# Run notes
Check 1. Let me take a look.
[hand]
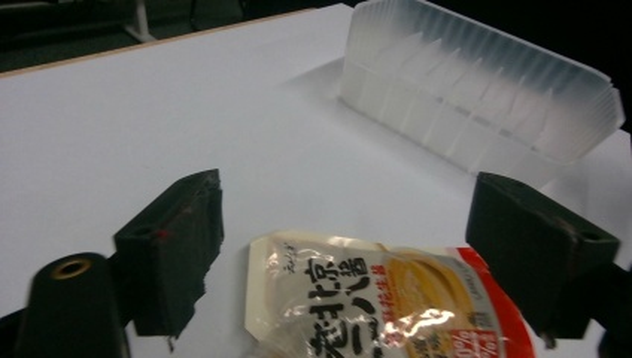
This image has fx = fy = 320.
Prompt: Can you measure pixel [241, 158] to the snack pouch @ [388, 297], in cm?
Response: 14.8 cm

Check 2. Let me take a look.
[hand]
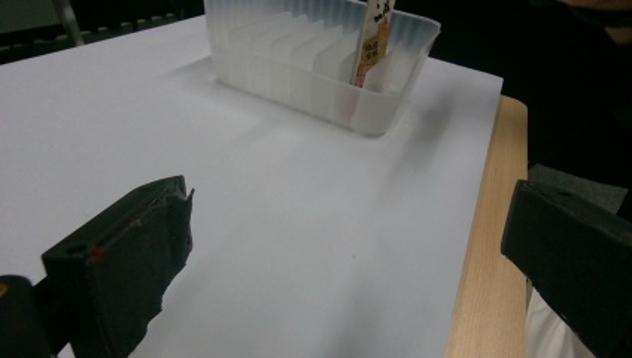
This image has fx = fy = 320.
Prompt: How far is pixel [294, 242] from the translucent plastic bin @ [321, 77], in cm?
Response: 16.3 cm

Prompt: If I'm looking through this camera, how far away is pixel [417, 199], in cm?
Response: 26.5 cm

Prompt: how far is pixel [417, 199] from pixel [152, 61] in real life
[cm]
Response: 35.7 cm

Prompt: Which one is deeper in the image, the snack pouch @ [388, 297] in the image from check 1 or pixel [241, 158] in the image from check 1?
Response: pixel [241, 158] in the image from check 1

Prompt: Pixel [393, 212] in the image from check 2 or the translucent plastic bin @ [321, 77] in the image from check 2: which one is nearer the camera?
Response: pixel [393, 212] in the image from check 2

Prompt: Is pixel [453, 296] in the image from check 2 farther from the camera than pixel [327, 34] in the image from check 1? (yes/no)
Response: no

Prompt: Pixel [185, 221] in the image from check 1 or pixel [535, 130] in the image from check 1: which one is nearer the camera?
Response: pixel [185, 221] in the image from check 1

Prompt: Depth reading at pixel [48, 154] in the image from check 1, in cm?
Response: 21.6 cm

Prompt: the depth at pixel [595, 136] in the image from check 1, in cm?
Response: 25.3 cm

